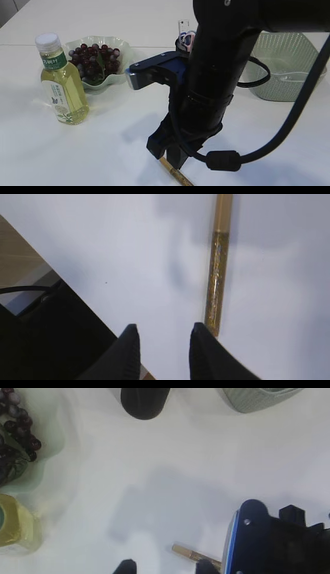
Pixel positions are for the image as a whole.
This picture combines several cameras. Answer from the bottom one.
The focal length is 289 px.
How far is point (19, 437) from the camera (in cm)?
44.0
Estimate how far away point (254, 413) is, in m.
0.573
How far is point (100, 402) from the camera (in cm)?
51.4
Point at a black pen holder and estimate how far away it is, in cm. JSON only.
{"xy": [145, 394], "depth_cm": 45.0}
